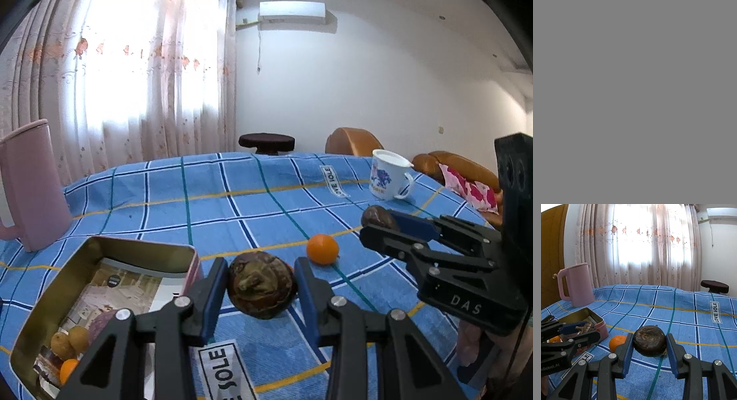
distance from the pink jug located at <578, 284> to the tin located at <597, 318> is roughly two hundred seventy-four millimetres
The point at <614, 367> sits sixty-seven millimetres from the camera.
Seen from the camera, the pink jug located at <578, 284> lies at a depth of four hundred forty-seven millimetres.
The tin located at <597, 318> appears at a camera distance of two hundred ninety-one millimetres.
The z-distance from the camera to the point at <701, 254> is one thousand nine hundred sixty-two millimetres.
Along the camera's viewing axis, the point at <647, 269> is one thousand three hundred ninety-eight millimetres out.
